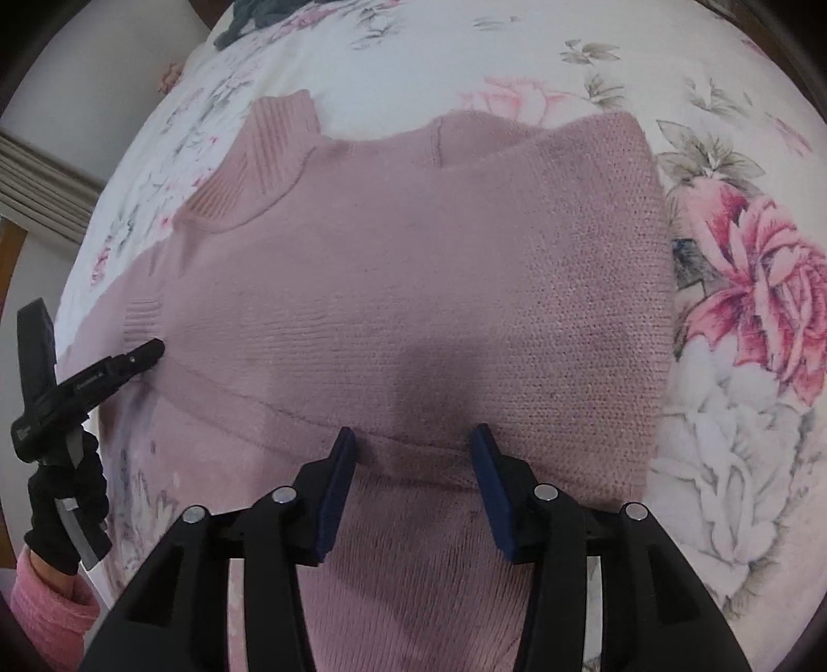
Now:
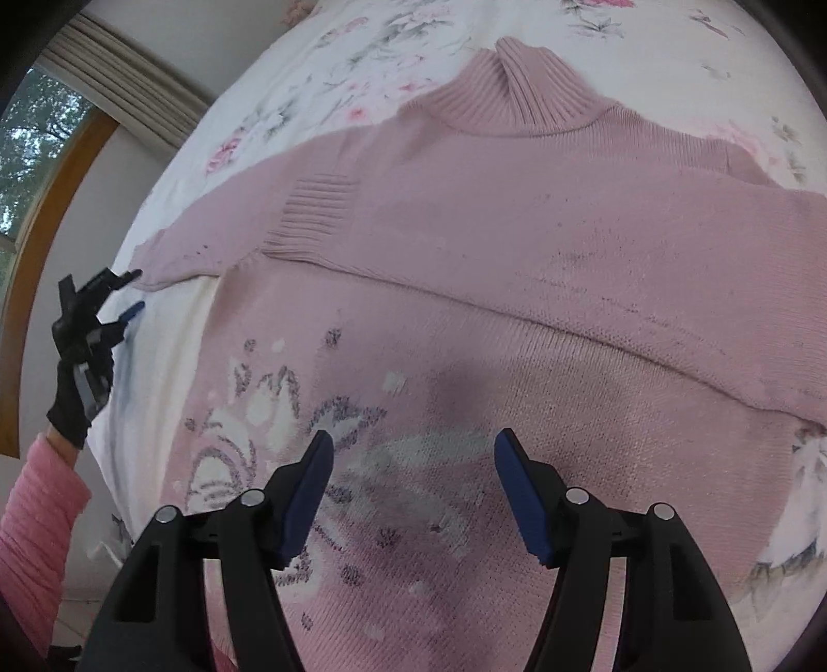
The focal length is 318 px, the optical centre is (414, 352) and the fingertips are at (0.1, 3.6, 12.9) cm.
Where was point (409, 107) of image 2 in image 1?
[177, 221]
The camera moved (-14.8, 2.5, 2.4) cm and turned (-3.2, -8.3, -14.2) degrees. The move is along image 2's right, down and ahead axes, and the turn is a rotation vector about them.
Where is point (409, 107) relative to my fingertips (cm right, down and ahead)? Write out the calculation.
Same point in image 1: (177, 221)
Lens distortion: too large to triangulate
Depth by eye ~ 21.3 cm
Right of the camera ~ -0.5 cm
Down from the camera ~ -21.0 cm
Offset = (right, down, depth) - fingertips = (-0.5, -21.0, 21.3) - (0.1, 3.6, 12.9) = (-0.6, -24.6, 8.4) cm
Would the fingertips close on that exact spot? no
